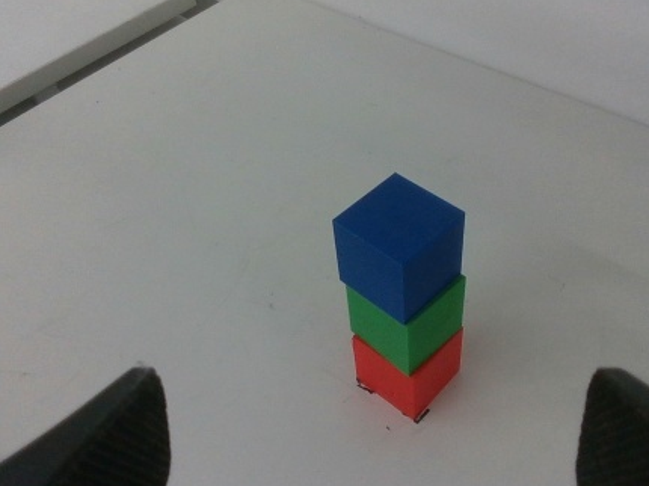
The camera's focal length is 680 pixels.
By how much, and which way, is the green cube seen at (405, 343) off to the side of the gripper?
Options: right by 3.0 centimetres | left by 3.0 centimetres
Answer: right by 3.0 centimetres
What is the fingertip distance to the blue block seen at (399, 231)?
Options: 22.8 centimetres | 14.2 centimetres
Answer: 22.8 centimetres
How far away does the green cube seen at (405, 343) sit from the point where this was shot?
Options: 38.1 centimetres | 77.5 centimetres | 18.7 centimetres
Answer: 38.1 centimetres
